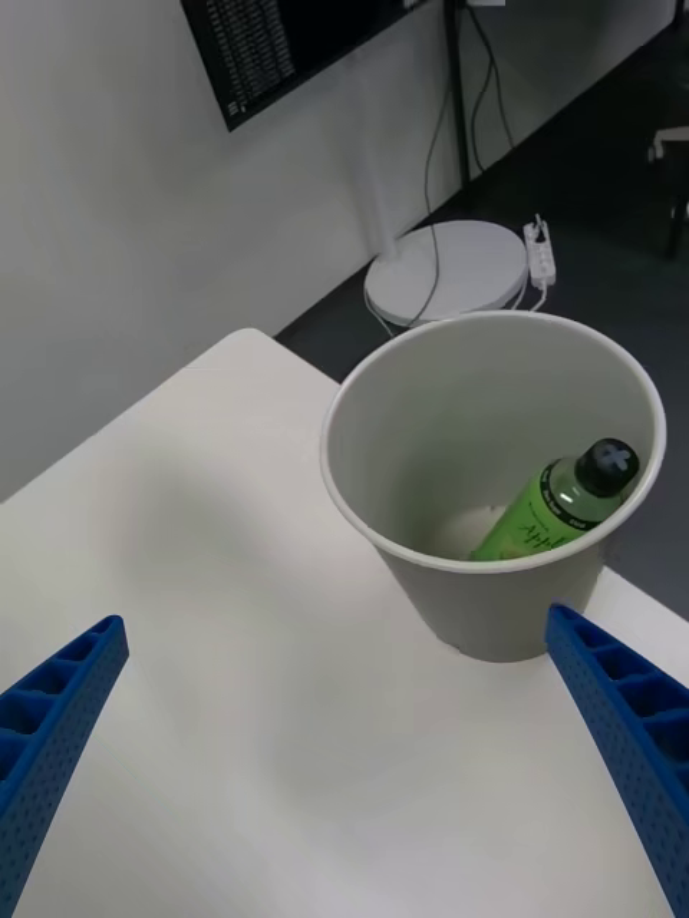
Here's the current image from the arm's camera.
Question: In the real world, how wide is the bottle cap located at 606,466? In mm, please. Format: JSON
Answer: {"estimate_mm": 34}

Question: Need depth of the bottle cap located at 606,466 from the camera. In mm, please. Format: JSON
Answer: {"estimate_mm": 329}

